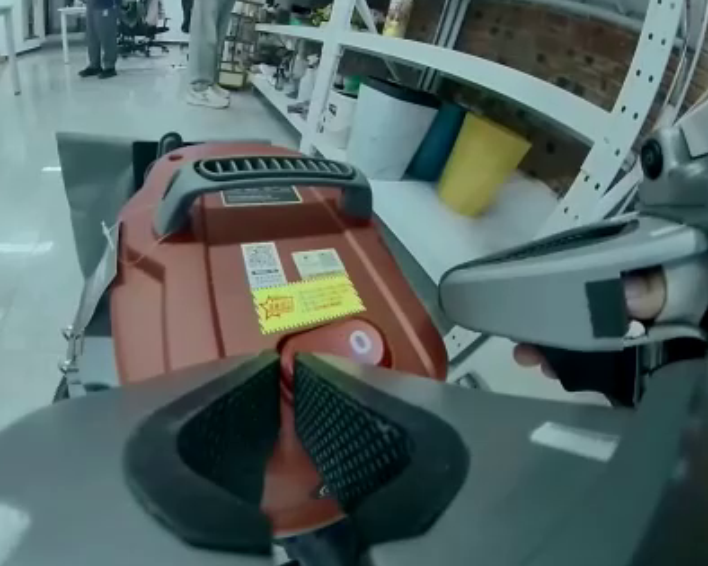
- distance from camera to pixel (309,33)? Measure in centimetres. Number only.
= 86.8
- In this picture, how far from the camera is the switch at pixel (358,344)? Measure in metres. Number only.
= 0.134
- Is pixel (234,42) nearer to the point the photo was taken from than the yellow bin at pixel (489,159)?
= No.
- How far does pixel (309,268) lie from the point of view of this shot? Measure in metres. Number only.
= 0.151
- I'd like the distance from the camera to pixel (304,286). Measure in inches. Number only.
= 5.6
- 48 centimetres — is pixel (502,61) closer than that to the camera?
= No.
